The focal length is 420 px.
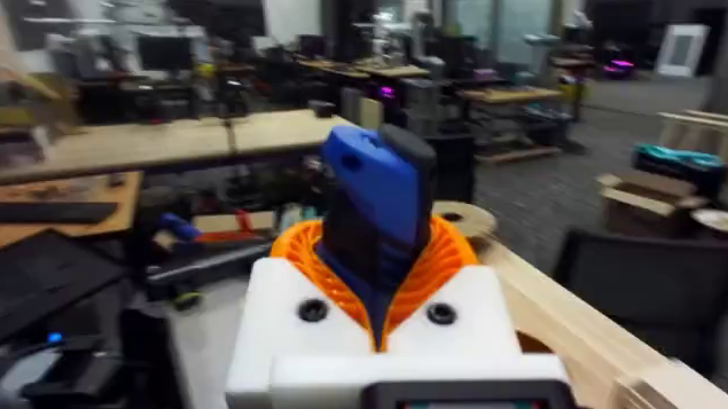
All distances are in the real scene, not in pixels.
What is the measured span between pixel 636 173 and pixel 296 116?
8.106ft

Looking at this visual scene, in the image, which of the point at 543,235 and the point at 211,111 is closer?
the point at 543,235

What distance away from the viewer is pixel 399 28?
4743 mm

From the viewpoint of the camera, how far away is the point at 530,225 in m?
3.055

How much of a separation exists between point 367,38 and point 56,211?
4.272m

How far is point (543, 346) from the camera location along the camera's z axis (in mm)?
535

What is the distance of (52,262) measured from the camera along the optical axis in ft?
3.003

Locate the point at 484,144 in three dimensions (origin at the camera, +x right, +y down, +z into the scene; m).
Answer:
(1.323, -0.657, 4.588)

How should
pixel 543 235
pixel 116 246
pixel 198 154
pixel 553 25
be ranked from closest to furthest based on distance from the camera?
pixel 116 246
pixel 198 154
pixel 543 235
pixel 553 25

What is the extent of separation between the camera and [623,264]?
42.63 inches

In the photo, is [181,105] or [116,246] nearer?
[116,246]

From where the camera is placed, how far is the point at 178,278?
314mm

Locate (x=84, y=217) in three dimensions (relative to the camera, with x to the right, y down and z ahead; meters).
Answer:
(-0.885, 0.040, 1.337)

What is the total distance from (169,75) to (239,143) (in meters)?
2.013

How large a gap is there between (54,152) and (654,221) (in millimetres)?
3438

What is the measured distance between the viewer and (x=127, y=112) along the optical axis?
10.321 feet

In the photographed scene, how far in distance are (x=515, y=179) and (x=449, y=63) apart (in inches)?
57.55

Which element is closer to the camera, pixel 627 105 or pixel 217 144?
pixel 217 144

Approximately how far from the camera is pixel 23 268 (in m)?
0.897

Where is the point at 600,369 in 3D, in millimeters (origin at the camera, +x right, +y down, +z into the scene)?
(354, 248, 629)

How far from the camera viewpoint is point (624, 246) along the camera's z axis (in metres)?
1.056

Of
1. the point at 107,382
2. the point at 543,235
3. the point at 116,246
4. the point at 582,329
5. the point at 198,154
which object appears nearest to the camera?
the point at 107,382

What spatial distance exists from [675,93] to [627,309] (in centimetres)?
460.4
